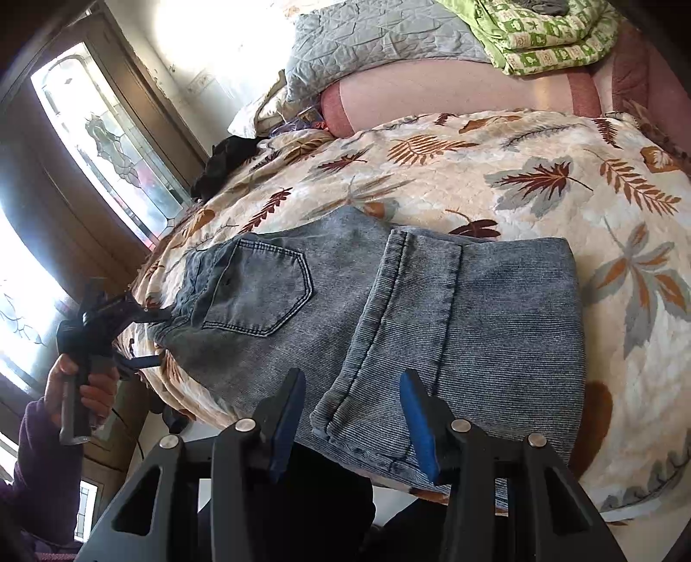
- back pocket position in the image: (258, 294)
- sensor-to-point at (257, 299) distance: 26.2 cm
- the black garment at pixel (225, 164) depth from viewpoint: 77.2 cm
